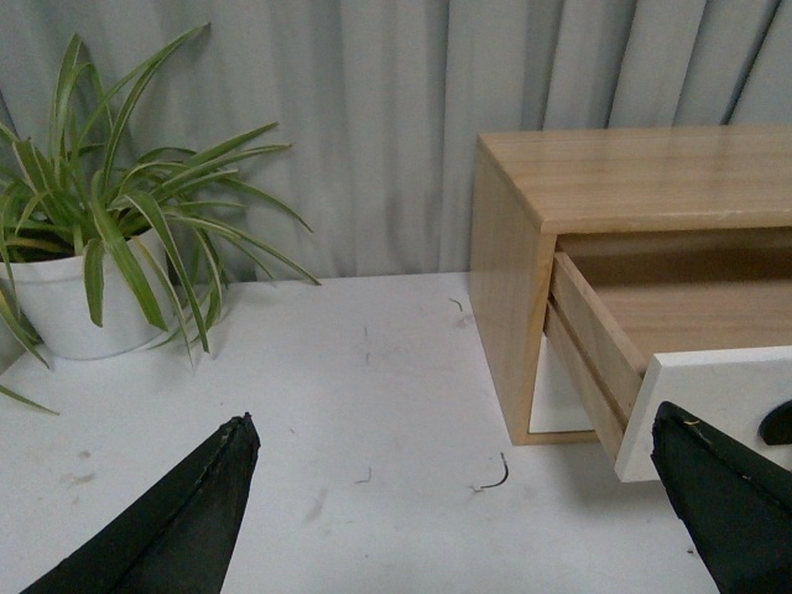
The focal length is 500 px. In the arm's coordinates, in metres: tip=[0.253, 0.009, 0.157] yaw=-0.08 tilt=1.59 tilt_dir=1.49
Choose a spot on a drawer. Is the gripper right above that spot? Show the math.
Drawer: pixel (730, 376)
Going straight down, the gripper lands: below the image
Gap right in the image ≈ 0.139 m
Gap up in the image ≈ 0.091 m
Image right, in the arm's axes = (cos(yaw), sin(yaw)) = (cos(-0.08), sin(-0.08)) = (0.997, -0.080)
Image up, in the arm's axes = (-sin(yaw), cos(yaw)) = (0.080, 0.997)
Move = gap right · image right + gap up · image up = 0.139 · (0.997, -0.080) + 0.091 · (0.080, 0.997) = (0.146, 0.080) m
Goal = tip + move = (0.253, 0.009) + (0.146, 0.080) = (0.399, 0.089) m
Distance to move = √(0.146² + 0.080²) = 0.166 m
Lined up (within 0.02 m)? 0.166 ≥ 0.02, so no
